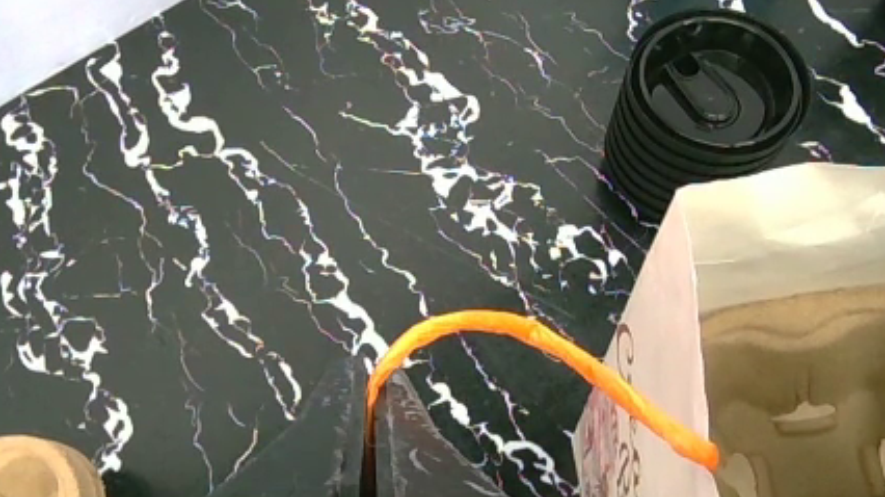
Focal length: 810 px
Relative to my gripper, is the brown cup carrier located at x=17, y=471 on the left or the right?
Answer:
Easy: left.
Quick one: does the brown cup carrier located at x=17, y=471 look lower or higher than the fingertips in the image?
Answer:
In the image, the brown cup carrier located at x=17, y=471 appears lower than the fingertips.
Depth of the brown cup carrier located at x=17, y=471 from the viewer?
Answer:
Depth: 0.405 m.
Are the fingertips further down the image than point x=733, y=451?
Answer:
No.
